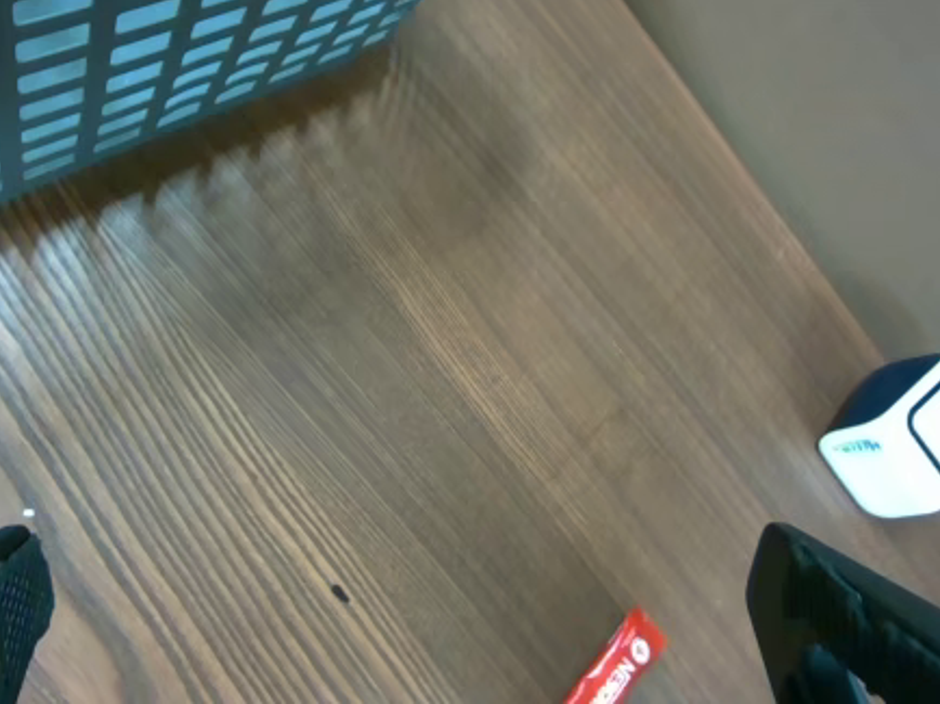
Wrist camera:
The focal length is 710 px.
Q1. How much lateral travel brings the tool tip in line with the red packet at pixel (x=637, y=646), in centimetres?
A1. 15.6 cm to the right.

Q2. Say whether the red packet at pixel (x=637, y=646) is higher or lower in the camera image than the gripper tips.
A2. Lower.

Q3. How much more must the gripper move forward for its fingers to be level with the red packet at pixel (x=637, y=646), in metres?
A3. Approx. 0.244 m.

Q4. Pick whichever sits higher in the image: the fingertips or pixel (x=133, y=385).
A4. Pixel (x=133, y=385).

